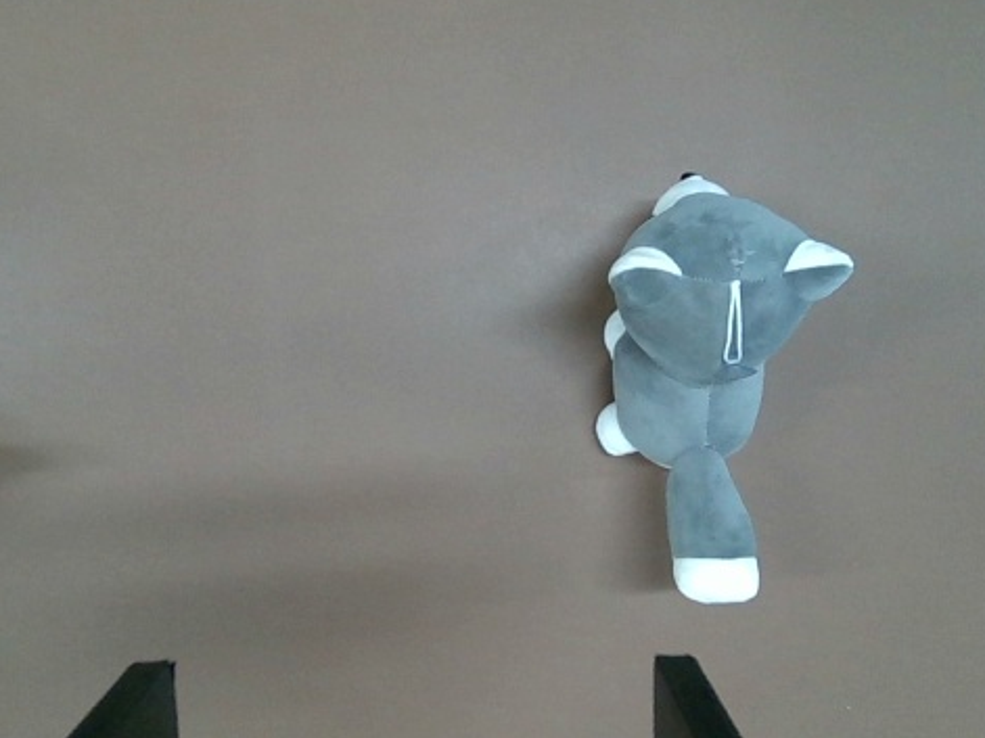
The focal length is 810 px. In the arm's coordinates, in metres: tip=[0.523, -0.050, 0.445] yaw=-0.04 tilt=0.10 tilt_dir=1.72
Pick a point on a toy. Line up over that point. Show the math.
Toy: at (718, 279)
Going straight down, the gripper lands at: (461, 443)
Offset right in the image ≈ 0.150 m
Offset up in the image ≈ 0.106 m
Image right, in the arm's axes = (cos(yaw), sin(yaw)) = (cos(-0.04), sin(-0.04)) = (0.999, -0.040)
Image up, in the arm's axes = (-sin(yaw), cos(yaw)) = (0.040, 0.999)
Move = offset right * image right + offset up * image up = 0.150 * (0.999, -0.040) + 0.106 * (0.040, 0.999) = (0.154, 0.100) m
Target = tip + move = (0.523, -0.050) + (0.154, 0.100) = (0.677, 0.050) m
Length of the move = sqrt(0.154^2 + 0.100^2) = 0.184 m
Already lined up (within 0.02 m)? 0.184 >= 0.02, so no
